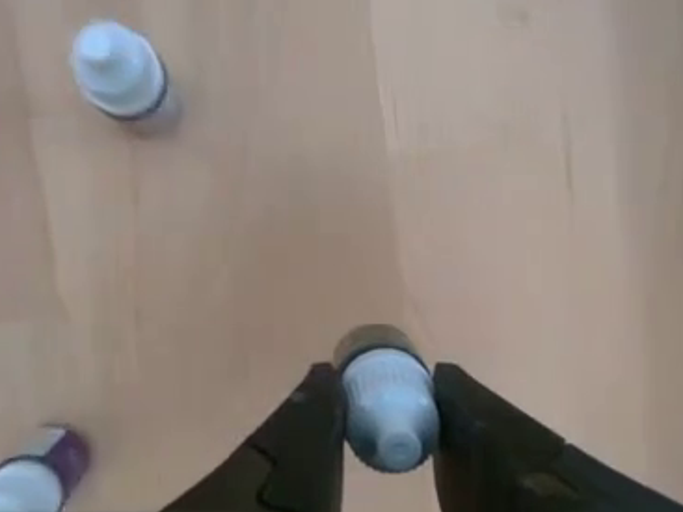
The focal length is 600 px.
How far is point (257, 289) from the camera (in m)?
0.168
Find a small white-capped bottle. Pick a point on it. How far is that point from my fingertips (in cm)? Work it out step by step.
Where the fingertips would meet: at (376, 405), depth: about 10.9 cm
Small white-capped bottle: at (121, 77), depth: about 12.0 cm
Forward = object depth - fingertip depth = 12.0 - 10.9 = 1.1 cm
Right of the fingertips: about -5.0 cm
Down from the fingertips: about -6.4 cm
Total distance = sqrt(forward^2 + right^2 + down^2) = sqrt(1.1^2 + (-5.0)^2 + (-6.4)^2) = 8.2 cm
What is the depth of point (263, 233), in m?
0.167
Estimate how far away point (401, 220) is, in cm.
17.0
